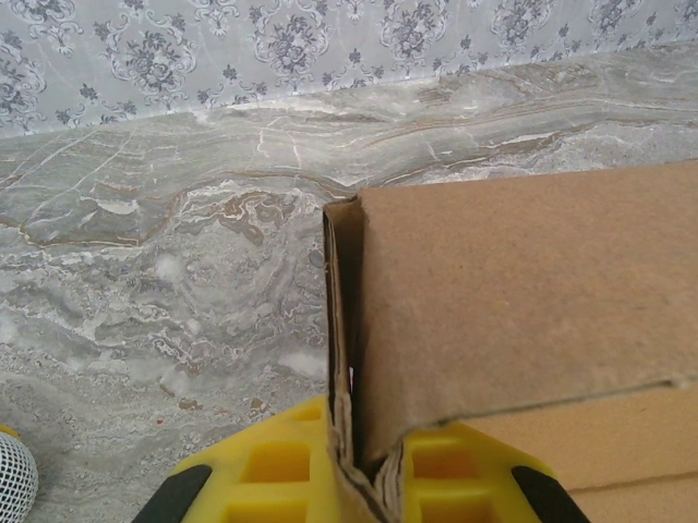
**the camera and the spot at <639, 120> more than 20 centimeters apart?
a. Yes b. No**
a. Yes

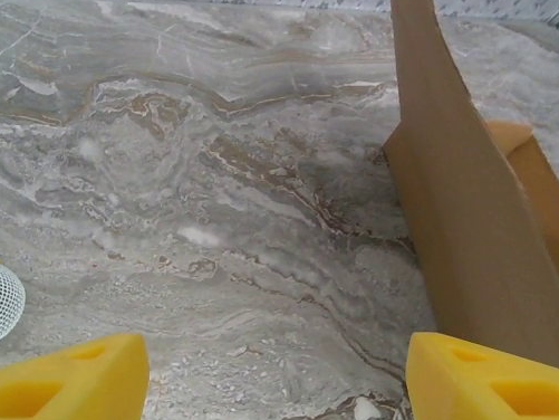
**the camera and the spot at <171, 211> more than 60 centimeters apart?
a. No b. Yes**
a. No

